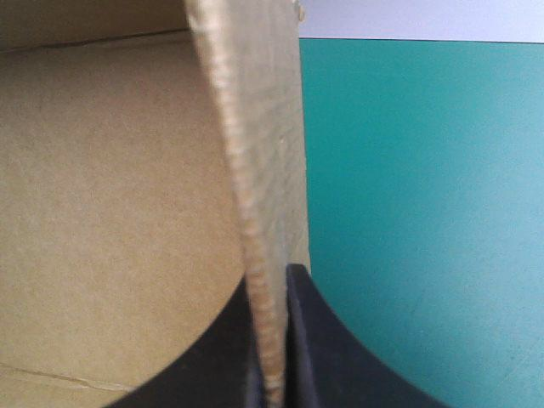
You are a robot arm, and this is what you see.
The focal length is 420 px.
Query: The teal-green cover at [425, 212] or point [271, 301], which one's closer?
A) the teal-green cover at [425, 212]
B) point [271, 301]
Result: B) point [271, 301]
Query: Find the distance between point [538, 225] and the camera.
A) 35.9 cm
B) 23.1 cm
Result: A) 35.9 cm
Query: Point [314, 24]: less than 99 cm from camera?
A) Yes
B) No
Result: A) Yes
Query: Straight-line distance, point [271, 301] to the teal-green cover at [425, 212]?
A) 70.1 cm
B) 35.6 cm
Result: B) 35.6 cm
